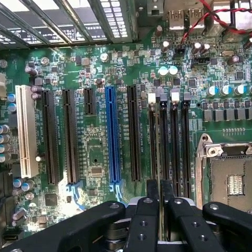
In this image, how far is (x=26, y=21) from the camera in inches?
8.32

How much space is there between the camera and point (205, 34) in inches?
7.46

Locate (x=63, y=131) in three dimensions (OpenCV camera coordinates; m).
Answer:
(-0.061, 0.005, 0.210)

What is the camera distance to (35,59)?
8.30 inches

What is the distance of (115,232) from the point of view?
98 millimetres

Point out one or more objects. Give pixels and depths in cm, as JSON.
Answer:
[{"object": "ram", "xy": [158, 153], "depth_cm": 19.9}, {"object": "CPU socket", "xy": [235, 179], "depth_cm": 19.2}]

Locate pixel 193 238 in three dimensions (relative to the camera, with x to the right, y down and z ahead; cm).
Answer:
(2.5, 4.1, 7.3)

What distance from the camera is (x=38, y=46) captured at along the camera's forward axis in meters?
0.209

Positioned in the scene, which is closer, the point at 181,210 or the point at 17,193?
the point at 181,210

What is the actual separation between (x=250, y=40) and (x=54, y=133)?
0.204 meters

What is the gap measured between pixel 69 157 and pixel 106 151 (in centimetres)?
3.6

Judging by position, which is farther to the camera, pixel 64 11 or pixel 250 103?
pixel 250 103

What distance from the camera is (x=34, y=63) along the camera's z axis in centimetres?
21.1

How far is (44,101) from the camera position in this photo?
201 mm

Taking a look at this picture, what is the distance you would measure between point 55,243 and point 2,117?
178 mm

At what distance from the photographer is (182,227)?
3.22 inches

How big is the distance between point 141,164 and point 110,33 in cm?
12.3

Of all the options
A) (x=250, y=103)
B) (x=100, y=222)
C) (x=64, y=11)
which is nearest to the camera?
(x=100, y=222)
